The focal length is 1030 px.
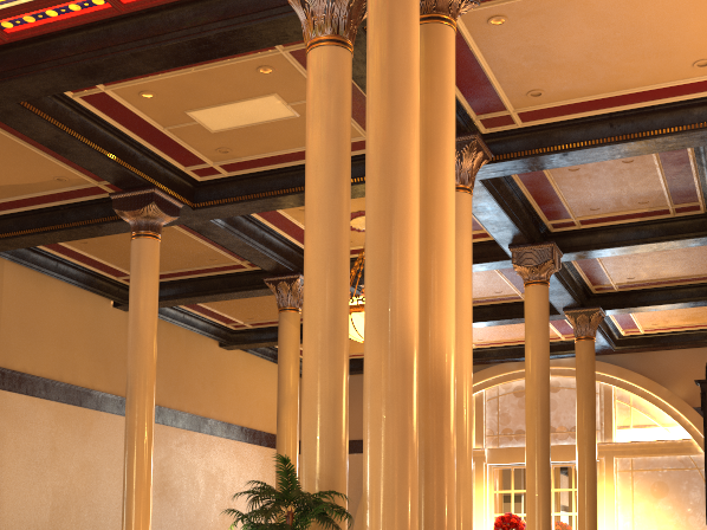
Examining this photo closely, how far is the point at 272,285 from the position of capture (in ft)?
53.9

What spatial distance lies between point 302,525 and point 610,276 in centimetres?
1226

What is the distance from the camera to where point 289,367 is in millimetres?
16079

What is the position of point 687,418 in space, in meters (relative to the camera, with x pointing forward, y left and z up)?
(21.72, -7.15, -3.24)

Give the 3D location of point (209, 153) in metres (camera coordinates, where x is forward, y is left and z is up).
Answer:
(12.51, 1.71, 1.28)

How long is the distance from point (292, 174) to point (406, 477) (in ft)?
23.6

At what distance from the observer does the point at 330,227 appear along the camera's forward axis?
7830 millimetres

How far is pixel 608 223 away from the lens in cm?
1503

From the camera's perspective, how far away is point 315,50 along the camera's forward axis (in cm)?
825

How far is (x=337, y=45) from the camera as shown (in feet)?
27.0

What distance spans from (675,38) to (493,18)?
178cm

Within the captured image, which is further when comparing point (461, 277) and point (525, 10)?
point (461, 277)

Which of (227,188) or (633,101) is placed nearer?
(633,101)

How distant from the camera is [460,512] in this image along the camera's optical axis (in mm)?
10307

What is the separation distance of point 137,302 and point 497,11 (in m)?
5.49

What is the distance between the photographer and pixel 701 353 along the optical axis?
22277mm

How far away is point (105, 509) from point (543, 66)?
36.0 feet

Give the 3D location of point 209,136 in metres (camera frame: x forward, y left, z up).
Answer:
(12.06, 1.65, 1.42)

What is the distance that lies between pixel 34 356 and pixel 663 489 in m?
13.4

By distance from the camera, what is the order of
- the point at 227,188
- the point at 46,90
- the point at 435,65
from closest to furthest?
the point at 435,65, the point at 46,90, the point at 227,188

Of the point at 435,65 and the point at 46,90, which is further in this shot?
the point at 46,90

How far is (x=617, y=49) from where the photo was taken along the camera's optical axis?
10204 mm

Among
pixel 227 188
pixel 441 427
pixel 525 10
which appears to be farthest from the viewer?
pixel 227 188
